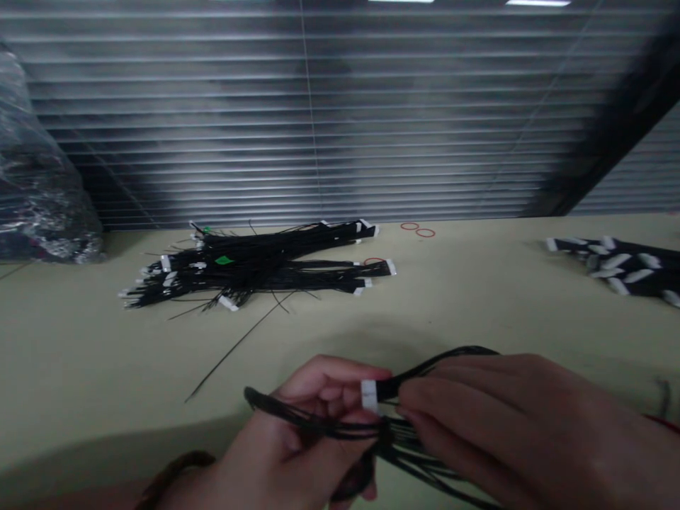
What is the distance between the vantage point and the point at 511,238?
1.433ft

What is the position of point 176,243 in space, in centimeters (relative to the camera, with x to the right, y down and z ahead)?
(-31.4, -3.0, 42.2)

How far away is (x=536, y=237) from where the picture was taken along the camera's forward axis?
0.44m

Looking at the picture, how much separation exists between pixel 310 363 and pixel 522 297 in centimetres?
29.8

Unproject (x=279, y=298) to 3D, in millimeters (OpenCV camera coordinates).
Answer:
(-76, 73, 280)

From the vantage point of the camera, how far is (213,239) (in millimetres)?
410

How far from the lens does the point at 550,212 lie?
0.51 m

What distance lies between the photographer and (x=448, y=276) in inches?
13.02

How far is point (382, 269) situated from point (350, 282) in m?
0.06

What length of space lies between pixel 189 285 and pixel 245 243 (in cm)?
12.7

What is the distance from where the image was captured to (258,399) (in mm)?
123

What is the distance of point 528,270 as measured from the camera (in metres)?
0.35

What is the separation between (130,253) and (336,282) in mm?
363

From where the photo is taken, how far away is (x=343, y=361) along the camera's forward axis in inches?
5.33

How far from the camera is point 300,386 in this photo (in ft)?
0.41

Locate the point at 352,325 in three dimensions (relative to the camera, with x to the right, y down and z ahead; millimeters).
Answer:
(14, 106, 253)
